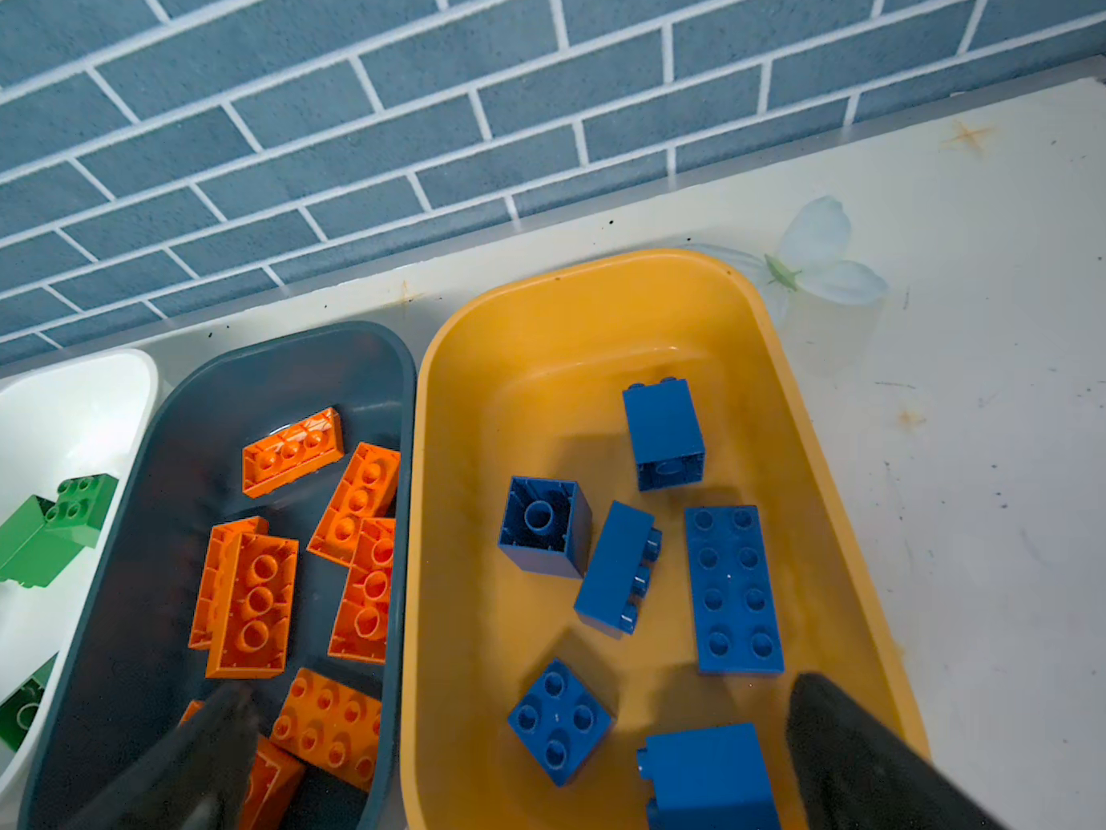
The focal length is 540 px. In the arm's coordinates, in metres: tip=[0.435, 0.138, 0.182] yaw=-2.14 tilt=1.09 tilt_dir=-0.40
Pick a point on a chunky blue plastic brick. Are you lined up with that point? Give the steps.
Chunky blue plastic brick: pixel (712, 793)
Where the gripper would land if lowered vertically: (627, 754)
Offset right in the image ~ 0.032 m
Offset up in the image ~ -0.013 m
Image right, in the arm's axes = (cos(yaw), sin(yaw)) = (cos(-2.14), sin(-2.14)) = (-0.539, -0.842)
Image up, in the arm's axes = (-sin(yaw), cos(yaw)) = (0.842, -0.539)
Move = offset right * image right + offset up * image up = 0.032 * (-0.539, -0.842) + (-0.013) * (0.842, -0.539) = (-0.028, -0.020) m
Target = tip + move = (0.435, 0.138) + (-0.028, -0.020) = (0.407, 0.118) m
Distance to move = sqrt((-0.028)**2 + (-0.020)**2) = 0.034 m
Lined up (within 0.02 m)? 0.034 >= 0.02, so no
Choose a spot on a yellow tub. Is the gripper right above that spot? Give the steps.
Yellow tub: pixel (530, 366)
Where the gripper would land if lowered vertically: (627, 754)
Offset right in the image ~ -0.032 m
Offset up in the image ~ 0.184 m
Image right, in the arm's axes = (cos(yaw), sin(yaw)) = (cos(-2.14), sin(-2.14)) = (-0.539, -0.842)
Image up, in the arm's axes = (-sin(yaw), cos(yaw)) = (0.842, -0.539)
Move = offset right * image right + offset up * image up = -0.032 * (-0.539, -0.842) + 0.184 * (0.842, -0.539) = (0.172, -0.072) m
Target = tip + move = (0.435, 0.138) + (0.172, -0.072) = (0.607, 0.066) m
Distance to move = sqrt(0.172**2 + (-0.072)**2) = 0.186 m
Lined up (within 0.02 m)? 0.186 >= 0.02, so no
